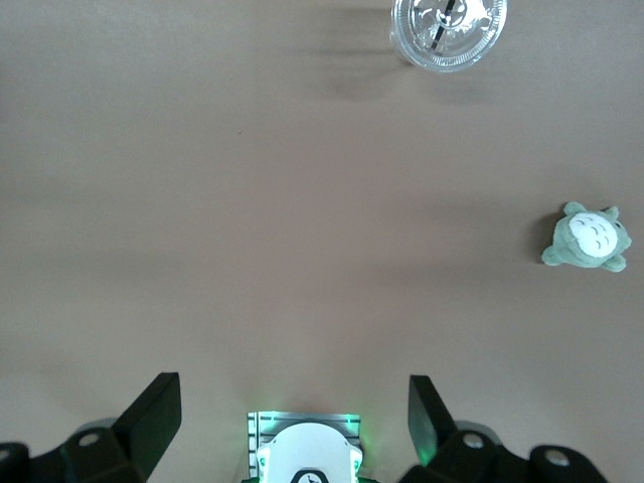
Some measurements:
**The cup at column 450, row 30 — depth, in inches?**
Somewhere near 13.8 inches.

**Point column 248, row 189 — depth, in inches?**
Somewhere near 21.0 inches.

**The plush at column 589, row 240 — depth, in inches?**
Somewhere near 19.9 inches.

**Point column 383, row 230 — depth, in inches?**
Somewhere near 21.9 inches.

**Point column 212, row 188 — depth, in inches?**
Somewhere near 21.0 inches.

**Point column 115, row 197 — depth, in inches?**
Somewhere near 21.1 inches.

